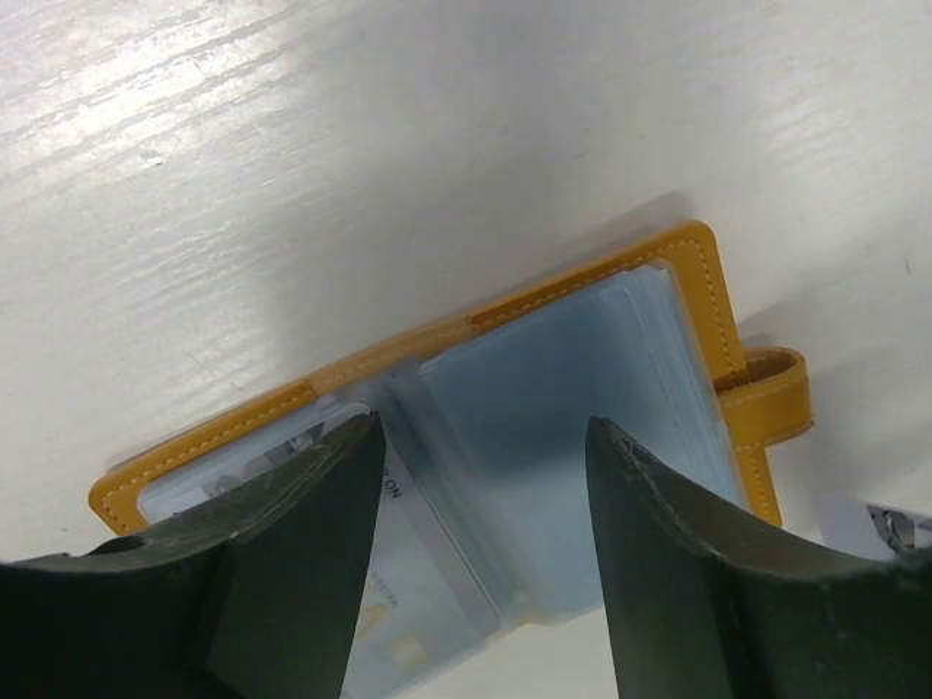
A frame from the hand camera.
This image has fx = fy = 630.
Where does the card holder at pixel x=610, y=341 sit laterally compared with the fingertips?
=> Something like 2.9 centimeters to the right.
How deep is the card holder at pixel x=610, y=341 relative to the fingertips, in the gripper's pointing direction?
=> 1.5 centimeters or so.
